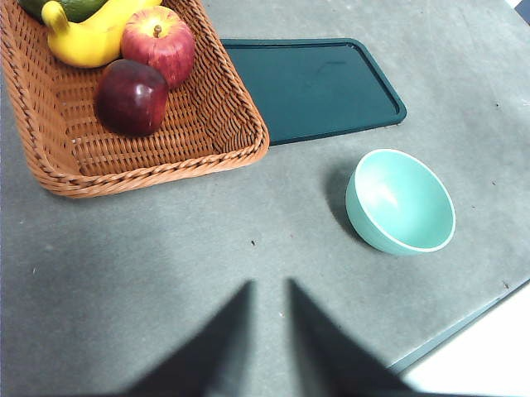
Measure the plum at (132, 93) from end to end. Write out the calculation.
True size ≈ 6.5 cm
Edge pixels: (120, 133), (143, 63)
Size in pixels = √((143 − 120)² + (133 − 63)²) = 74 px
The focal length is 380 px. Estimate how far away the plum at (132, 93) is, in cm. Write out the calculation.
Depth = focal length × true size ÷ size in pixels = 380 × 6.5 ÷ 74 = 33.4 cm
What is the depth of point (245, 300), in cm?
10.4
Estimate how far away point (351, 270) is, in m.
0.390
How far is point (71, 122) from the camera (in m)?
0.345
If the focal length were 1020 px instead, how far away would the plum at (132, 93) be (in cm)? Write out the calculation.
Depth = focal length × true size ÷ size in pixels = 1020 × 6.5 ÷ 74 = 89.6 cm
